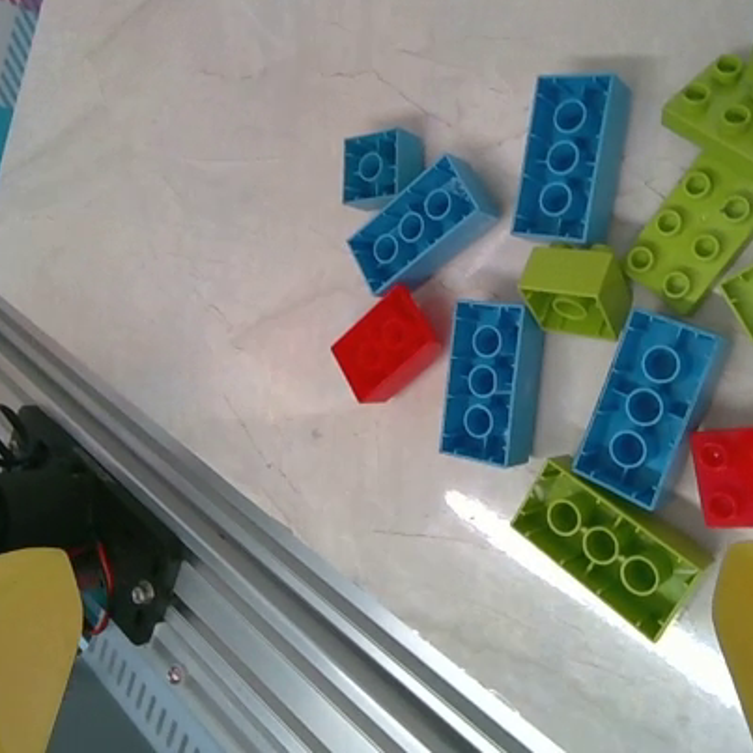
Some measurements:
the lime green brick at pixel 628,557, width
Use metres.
0.034 m.
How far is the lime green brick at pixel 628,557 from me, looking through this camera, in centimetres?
25.3 cm.
